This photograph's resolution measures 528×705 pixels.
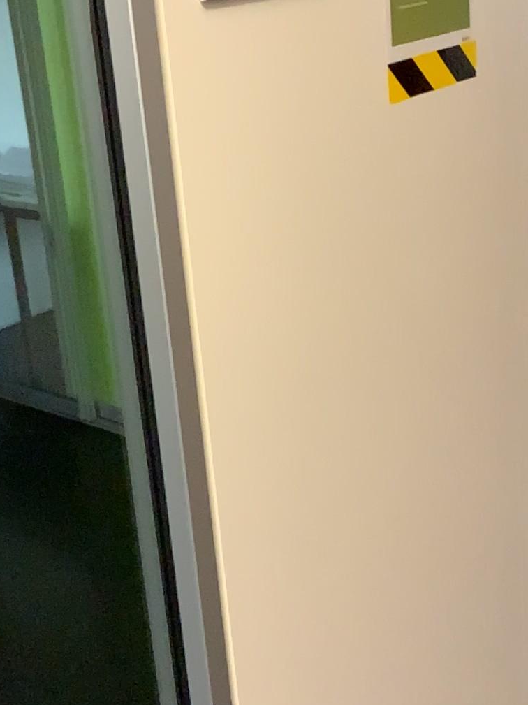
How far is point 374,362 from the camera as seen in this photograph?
56.8 inches

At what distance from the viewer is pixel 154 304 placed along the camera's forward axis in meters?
1.14

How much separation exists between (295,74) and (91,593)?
6.34 feet

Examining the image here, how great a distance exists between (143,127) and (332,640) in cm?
74

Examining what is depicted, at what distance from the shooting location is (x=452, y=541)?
66.6 inches

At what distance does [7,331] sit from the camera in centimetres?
438

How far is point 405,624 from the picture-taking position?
1.62 meters

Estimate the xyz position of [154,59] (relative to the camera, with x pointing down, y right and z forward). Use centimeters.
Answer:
(-28, -11, 105)

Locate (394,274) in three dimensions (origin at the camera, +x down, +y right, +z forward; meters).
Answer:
(-0.10, 0.17, 1.45)

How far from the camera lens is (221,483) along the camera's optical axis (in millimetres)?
1255

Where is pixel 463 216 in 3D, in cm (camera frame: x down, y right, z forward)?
(-19, 28, 157)

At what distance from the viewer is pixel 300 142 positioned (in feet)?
4.10

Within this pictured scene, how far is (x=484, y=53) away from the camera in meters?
1.55

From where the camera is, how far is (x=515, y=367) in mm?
1768

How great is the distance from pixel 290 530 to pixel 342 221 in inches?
14.9
